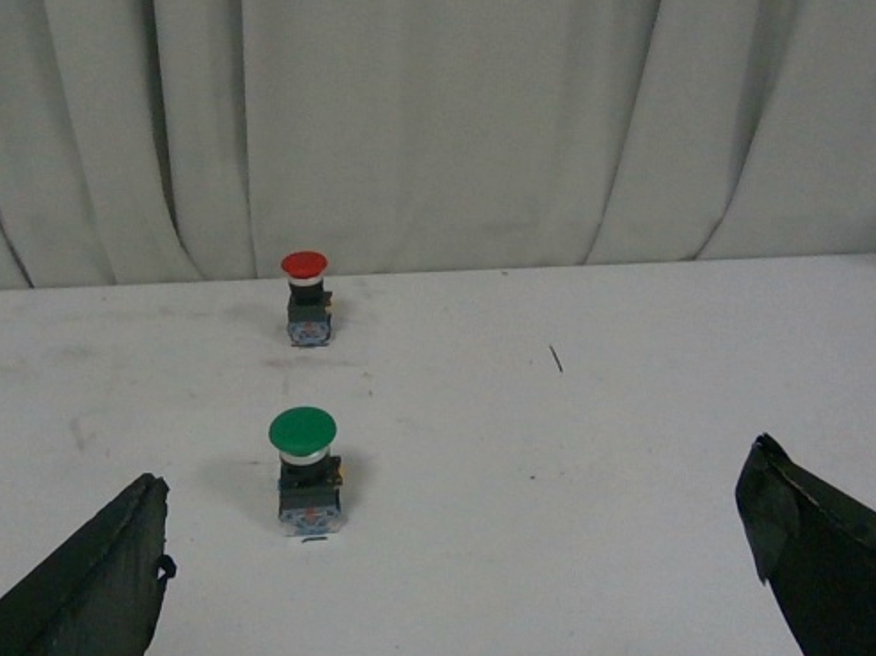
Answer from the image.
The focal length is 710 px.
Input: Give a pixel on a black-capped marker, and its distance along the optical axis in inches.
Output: black-capped marker not found
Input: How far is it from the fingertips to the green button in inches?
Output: roughly 12.1 inches
